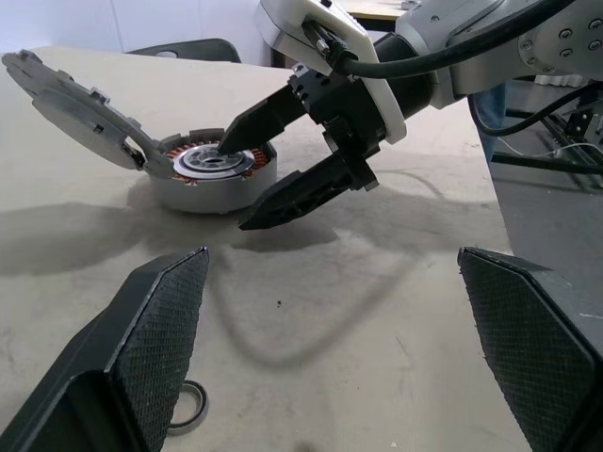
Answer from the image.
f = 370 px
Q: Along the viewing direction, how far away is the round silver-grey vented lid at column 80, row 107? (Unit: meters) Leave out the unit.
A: 0.174
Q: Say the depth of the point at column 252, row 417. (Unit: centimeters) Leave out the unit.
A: 14.4
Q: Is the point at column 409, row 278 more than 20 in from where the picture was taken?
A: No
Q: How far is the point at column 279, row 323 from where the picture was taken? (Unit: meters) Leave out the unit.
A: 0.184
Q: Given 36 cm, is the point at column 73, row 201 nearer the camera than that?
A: Yes
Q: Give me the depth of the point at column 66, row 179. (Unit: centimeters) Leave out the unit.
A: 29.5
